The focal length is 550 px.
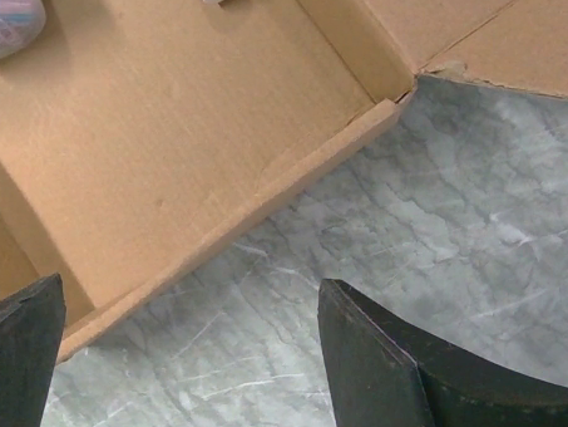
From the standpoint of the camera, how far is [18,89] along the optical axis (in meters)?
0.26

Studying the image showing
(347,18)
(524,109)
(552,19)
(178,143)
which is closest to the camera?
(552,19)

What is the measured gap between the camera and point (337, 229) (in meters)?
0.24

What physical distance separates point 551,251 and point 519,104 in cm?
5.8

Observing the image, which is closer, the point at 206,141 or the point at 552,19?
the point at 552,19

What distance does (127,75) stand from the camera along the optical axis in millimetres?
246

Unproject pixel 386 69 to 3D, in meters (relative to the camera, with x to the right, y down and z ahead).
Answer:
(0.034, -0.048, 0.189)

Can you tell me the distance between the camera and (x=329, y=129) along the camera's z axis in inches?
9.24

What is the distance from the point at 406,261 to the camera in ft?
0.77

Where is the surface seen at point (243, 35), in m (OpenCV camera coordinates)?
(-0.018, -0.077, 0.237)

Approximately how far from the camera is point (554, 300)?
0.745 ft

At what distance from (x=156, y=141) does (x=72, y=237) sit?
6.4cm

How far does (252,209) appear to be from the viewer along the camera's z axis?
0.589 feet

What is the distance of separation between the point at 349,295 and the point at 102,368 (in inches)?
7.10

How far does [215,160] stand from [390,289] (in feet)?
0.31

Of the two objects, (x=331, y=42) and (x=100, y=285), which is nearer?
(x=331, y=42)

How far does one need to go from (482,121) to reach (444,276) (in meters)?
0.06

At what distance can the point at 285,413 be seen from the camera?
9.75 inches

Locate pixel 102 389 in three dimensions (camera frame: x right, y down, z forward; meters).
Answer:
(-0.091, 0.089, 0.262)

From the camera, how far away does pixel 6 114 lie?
0.26 metres

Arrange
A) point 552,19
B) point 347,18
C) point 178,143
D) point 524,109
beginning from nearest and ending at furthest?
1. point 552,19
2. point 347,18
3. point 524,109
4. point 178,143

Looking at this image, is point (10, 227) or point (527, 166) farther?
point (10, 227)

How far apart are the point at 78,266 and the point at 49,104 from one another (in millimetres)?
80
